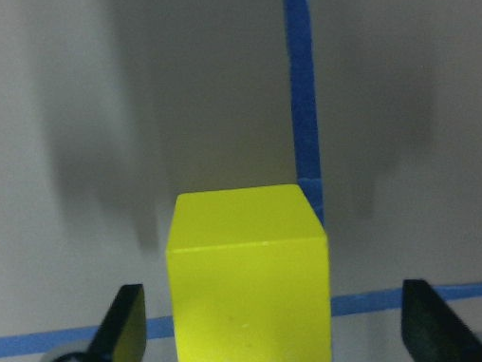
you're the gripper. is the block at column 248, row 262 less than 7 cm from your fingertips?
yep
